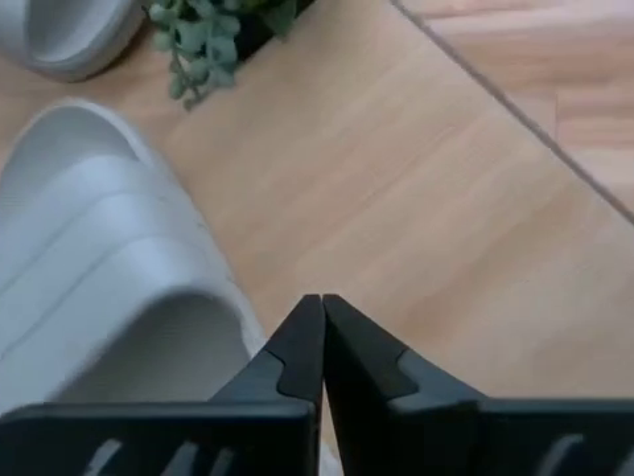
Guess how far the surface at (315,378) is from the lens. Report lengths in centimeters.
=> ~6.4 centimetres
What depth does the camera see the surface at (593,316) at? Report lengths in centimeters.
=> ~14.9 centimetres
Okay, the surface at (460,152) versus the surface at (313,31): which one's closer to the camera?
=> The surface at (460,152)
